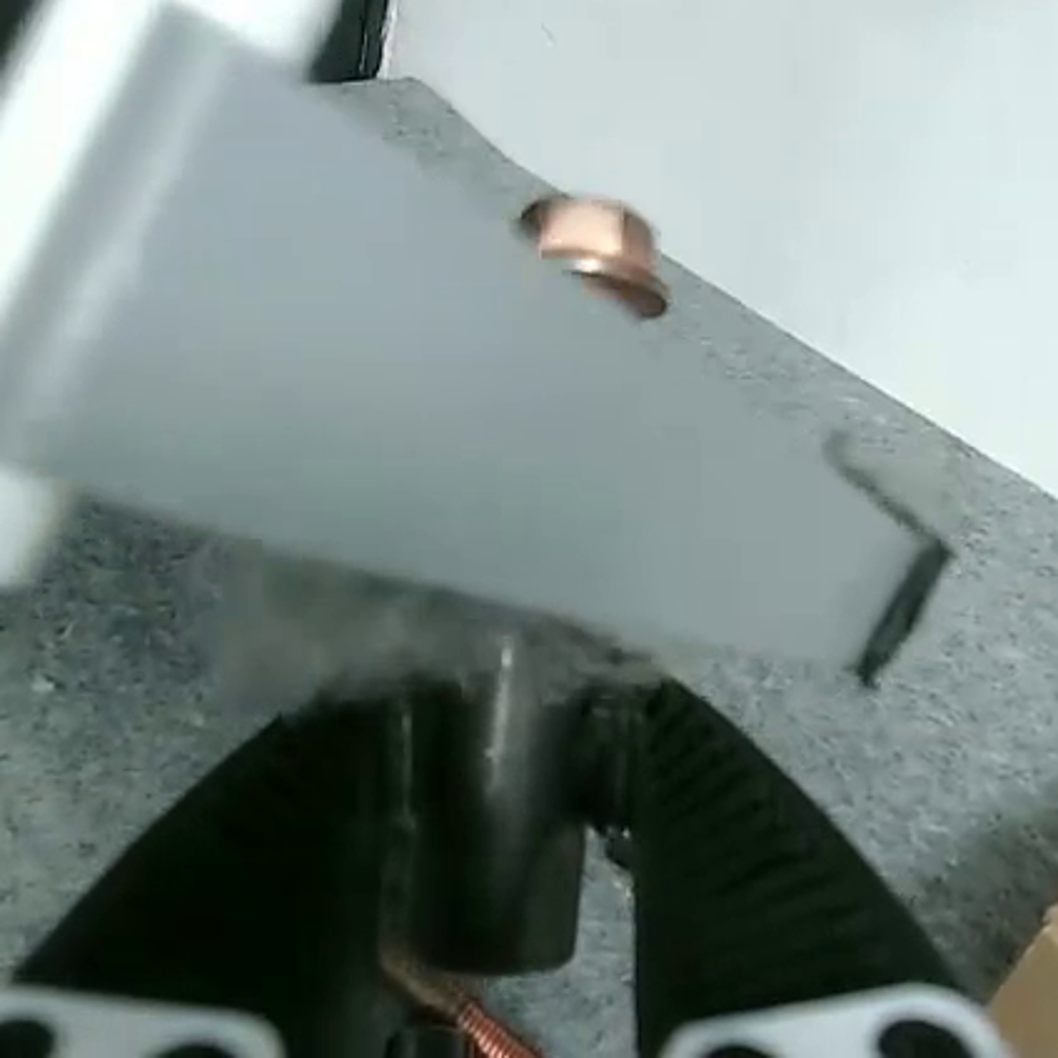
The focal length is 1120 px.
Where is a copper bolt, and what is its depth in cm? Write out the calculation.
Pixel: (595, 235)
Endpoints: (537, 200), (661, 279)
Span in the image = sqrt((661 - 537)^2 + (279 - 200)^2) = 147 px
True span ≈ 1.6 cm
Depth = focal length * true span / span in the image = 1120 * 1.6 / 147 = 12.2 cm
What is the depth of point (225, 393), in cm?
5.4
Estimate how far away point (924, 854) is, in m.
0.306
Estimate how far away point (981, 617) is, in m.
0.402
